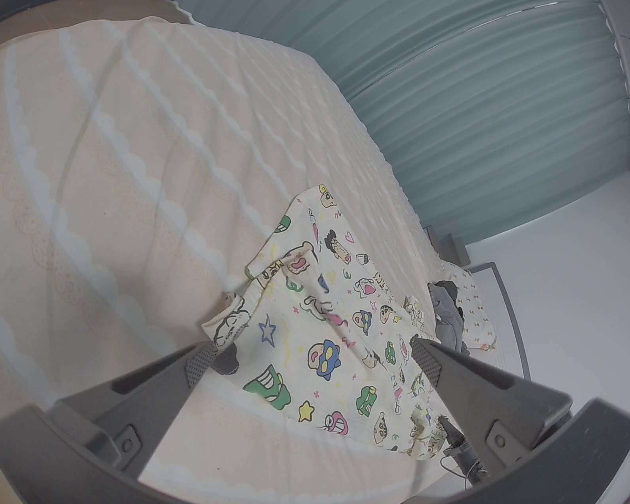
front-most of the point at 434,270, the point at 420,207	The point at 434,270
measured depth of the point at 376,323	35.9 centimetres
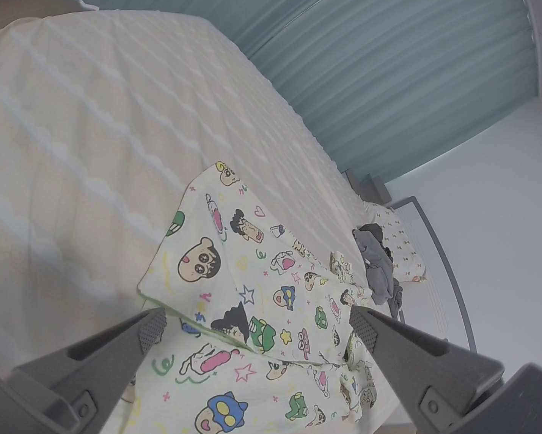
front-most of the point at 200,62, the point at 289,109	The point at 200,62
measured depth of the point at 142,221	17.4 centimetres
